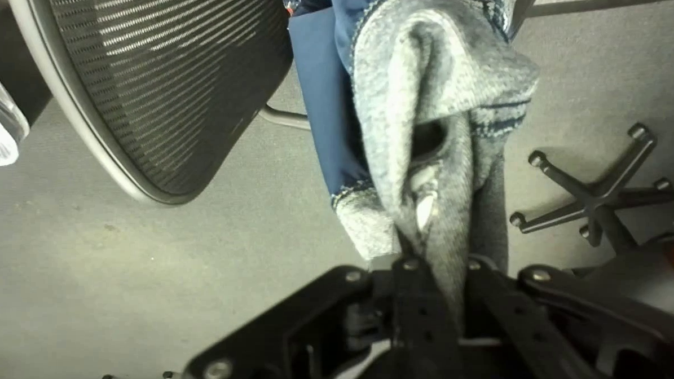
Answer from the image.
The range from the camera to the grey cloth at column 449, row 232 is 13 cm.
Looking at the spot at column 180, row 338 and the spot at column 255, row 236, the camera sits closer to the spot at column 255, row 236.
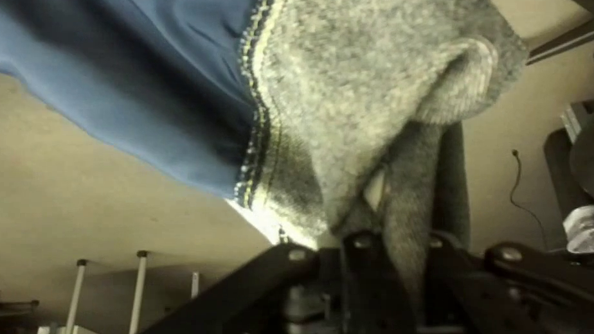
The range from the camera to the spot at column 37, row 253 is 335 cm.
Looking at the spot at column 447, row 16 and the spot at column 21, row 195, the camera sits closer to the spot at column 447, row 16.
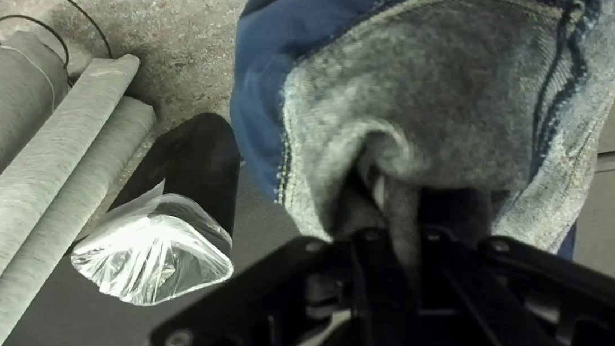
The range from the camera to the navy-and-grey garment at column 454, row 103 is 14 cm.
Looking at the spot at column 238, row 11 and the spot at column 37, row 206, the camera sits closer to the spot at column 37, row 206.
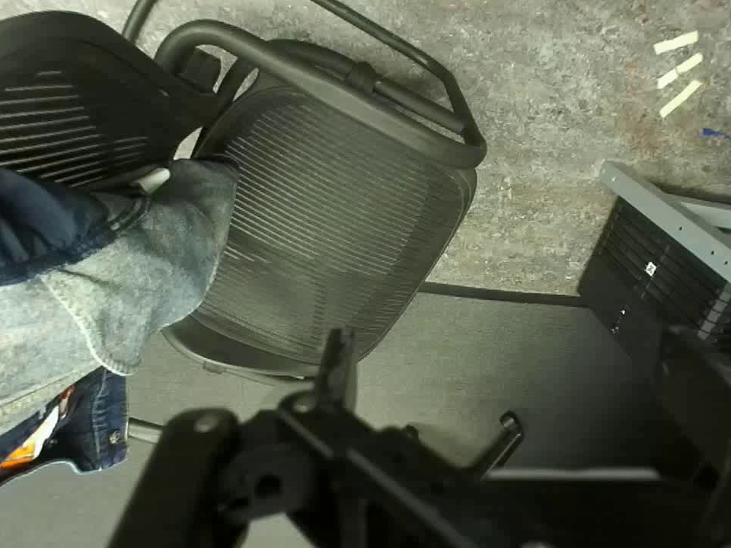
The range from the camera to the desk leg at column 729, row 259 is 97 cm.
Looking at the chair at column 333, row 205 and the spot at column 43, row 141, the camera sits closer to the spot at column 43, row 141.
